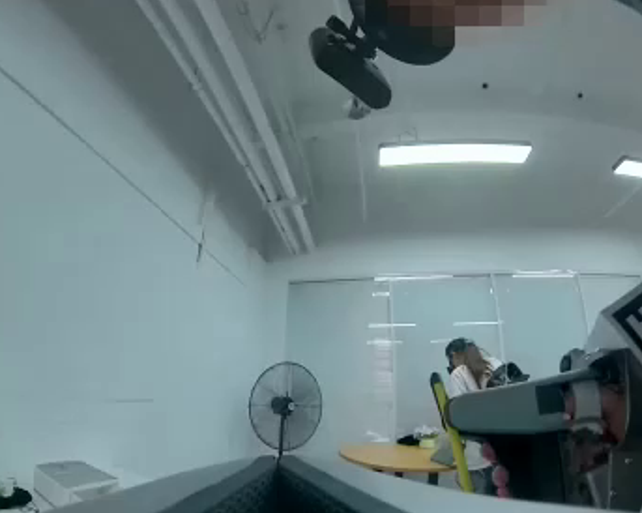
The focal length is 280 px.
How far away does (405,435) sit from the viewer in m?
2.179

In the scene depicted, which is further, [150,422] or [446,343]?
[446,343]

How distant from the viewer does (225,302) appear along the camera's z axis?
203.4 cm

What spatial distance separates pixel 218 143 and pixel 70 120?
52.96 inches

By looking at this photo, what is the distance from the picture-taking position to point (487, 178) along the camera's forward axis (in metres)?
3.096

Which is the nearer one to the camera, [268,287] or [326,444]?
[326,444]

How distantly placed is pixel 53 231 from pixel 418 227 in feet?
9.630

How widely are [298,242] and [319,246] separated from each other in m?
0.228

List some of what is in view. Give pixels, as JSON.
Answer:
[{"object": "standing fan", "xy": [283, 405]}]

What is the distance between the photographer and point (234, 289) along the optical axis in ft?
7.246

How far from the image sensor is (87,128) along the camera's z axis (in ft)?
3.182

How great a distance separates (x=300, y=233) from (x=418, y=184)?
1432 millimetres

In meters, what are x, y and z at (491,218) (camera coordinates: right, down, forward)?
(1.811, -0.459, 2.923)

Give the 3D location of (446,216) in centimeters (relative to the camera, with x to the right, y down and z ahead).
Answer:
(131.4, -44.8, 297.8)

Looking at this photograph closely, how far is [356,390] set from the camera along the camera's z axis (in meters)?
2.386

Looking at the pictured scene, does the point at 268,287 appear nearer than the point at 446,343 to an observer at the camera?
No

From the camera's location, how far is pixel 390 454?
171.7cm

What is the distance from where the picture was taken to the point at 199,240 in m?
1.796
